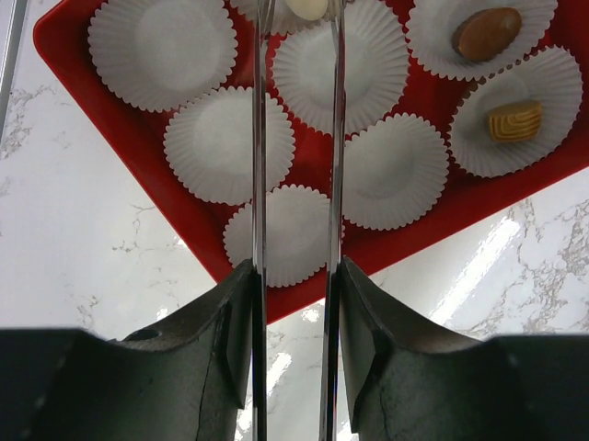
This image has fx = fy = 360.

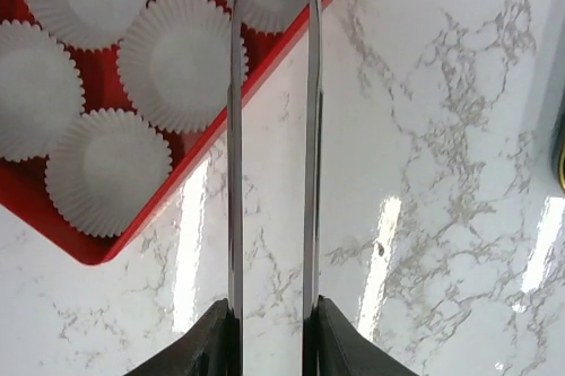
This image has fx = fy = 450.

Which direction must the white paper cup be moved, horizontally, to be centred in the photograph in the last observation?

right

